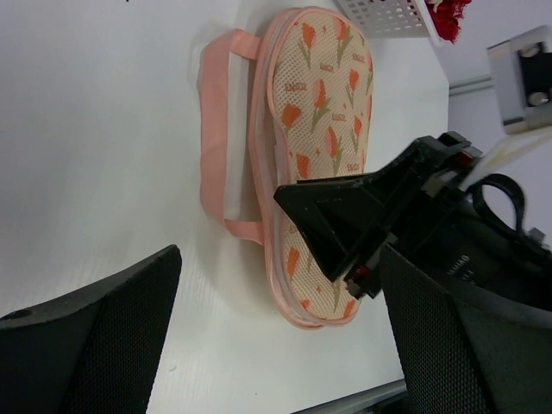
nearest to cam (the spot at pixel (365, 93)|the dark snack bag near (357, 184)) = Not found
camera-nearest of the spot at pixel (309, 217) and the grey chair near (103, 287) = No grey chair in this image
